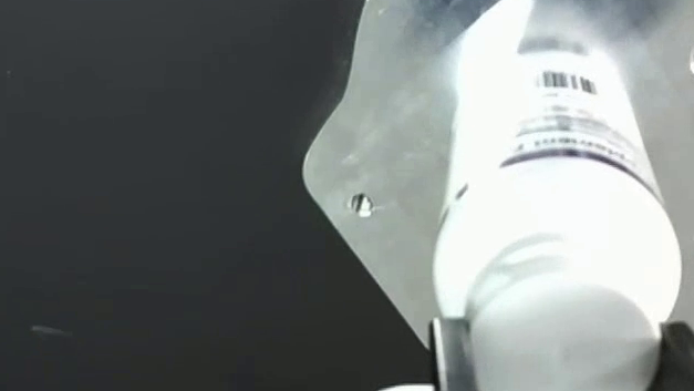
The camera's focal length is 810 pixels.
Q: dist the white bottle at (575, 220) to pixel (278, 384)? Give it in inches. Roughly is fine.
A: 8 inches
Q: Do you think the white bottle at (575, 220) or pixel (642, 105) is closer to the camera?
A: The white bottle at (575, 220)
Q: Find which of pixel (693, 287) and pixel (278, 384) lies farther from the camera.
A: Pixel (278, 384)
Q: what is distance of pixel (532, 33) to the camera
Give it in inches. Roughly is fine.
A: 9 inches
